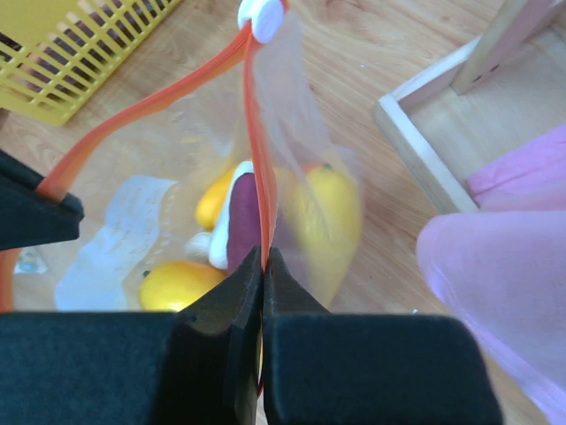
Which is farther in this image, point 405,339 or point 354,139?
point 354,139

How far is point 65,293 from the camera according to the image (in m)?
0.411

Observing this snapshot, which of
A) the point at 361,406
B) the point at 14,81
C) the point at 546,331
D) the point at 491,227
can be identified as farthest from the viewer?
the point at 14,81

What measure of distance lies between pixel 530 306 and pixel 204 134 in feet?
1.234

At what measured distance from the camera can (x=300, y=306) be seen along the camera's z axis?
0.083 metres

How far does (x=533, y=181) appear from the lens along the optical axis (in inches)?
13.72

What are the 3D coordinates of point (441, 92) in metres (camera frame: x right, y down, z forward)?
(0.181, -0.132, 0.383)

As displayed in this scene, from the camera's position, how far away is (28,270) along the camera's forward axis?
41.1 cm

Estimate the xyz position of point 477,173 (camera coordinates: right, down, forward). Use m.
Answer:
(0.208, -0.039, 0.361)

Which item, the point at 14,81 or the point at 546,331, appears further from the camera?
the point at 14,81

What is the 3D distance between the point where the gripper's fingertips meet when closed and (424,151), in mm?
244

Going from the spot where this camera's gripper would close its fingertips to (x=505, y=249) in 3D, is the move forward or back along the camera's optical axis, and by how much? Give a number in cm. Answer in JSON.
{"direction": "back", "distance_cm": 2.1}

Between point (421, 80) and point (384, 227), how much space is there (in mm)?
155

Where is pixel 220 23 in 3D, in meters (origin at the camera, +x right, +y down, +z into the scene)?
(-0.079, -0.247, 0.452)

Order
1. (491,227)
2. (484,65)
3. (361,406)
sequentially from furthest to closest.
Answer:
(484,65) > (491,227) > (361,406)

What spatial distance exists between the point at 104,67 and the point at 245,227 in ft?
1.172

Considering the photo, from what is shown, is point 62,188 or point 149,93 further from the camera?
point 149,93

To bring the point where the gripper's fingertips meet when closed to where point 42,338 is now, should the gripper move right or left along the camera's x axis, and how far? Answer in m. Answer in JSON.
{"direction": "left", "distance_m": 0.016}

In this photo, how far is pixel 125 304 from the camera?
0.382m

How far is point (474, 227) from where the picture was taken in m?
0.158

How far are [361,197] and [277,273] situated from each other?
0.949ft

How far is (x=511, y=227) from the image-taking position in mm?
132

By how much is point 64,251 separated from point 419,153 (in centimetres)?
42.8

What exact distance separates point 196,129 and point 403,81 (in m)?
0.255

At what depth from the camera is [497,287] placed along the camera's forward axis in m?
0.133

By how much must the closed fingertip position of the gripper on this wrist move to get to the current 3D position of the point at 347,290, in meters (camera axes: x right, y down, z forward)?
(0.078, 0.066, 0.218)

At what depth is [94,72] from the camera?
44.0cm
